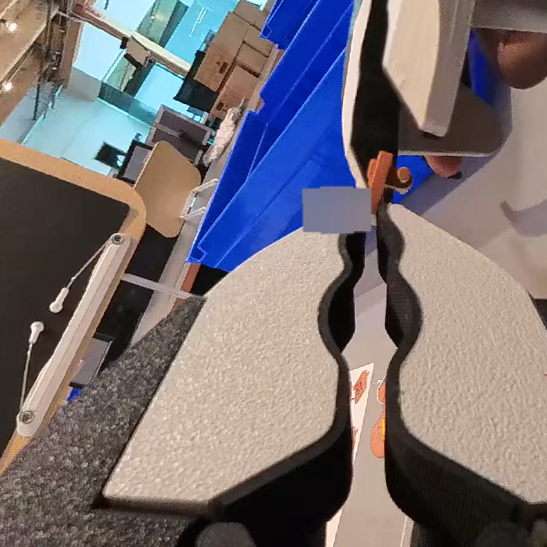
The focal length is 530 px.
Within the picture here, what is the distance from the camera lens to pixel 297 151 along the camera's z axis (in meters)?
0.36

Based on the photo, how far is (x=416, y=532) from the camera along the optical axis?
0.22 m

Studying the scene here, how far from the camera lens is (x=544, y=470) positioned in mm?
62

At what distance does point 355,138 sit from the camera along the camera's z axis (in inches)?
6.29

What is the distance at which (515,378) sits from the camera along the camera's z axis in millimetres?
74
